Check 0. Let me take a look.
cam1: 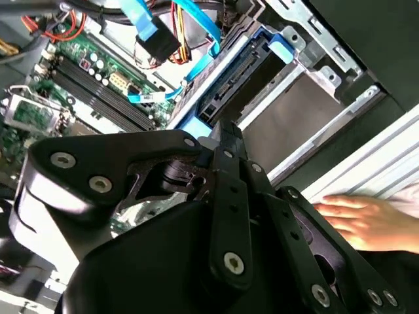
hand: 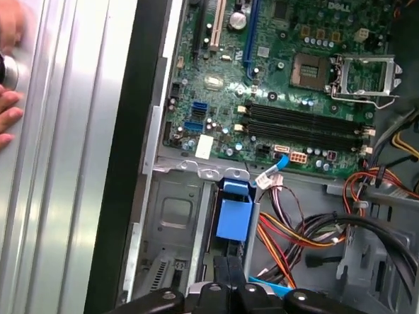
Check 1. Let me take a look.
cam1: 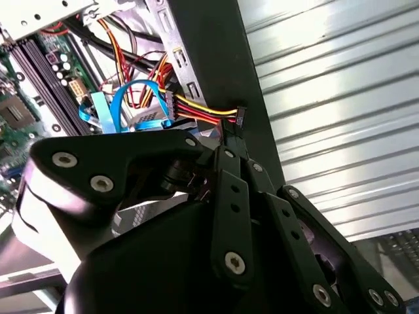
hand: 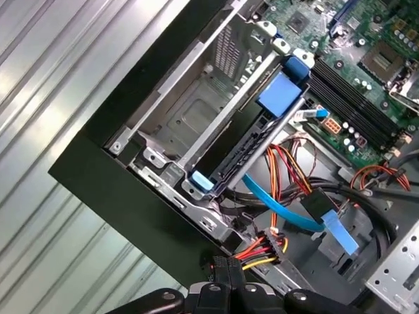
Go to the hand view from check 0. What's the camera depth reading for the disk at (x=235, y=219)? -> The disk at (x=235, y=219) sits 192mm from the camera.
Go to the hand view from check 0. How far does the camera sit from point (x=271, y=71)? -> The image puts point (x=271, y=71) at a depth of 338mm.
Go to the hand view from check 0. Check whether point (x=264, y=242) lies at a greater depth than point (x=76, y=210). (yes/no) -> No.
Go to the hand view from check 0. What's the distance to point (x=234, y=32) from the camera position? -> Relative to the camera, point (x=234, y=32) sits at a depth of 337mm.
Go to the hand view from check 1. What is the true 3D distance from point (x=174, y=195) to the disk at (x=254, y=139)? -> The distance of point (x=174, y=195) from the disk at (x=254, y=139) is about 73mm.
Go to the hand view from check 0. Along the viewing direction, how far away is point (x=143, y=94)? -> Along the camera's viewing axis, point (x=143, y=94) is 176mm out.
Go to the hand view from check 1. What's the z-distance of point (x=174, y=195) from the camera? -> Point (x=174, y=195) has a depth from the camera of 189mm.
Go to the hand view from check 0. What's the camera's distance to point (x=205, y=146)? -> Relative to the camera, point (x=205, y=146) sits at a depth of 275mm.
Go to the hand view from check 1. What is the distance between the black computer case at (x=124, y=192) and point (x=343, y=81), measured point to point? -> Point (x=343, y=81) lies at a distance from the black computer case at (x=124, y=192) of about 292mm.
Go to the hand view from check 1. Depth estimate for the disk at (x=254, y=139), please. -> The disk at (x=254, y=139) is at a depth of 210mm.
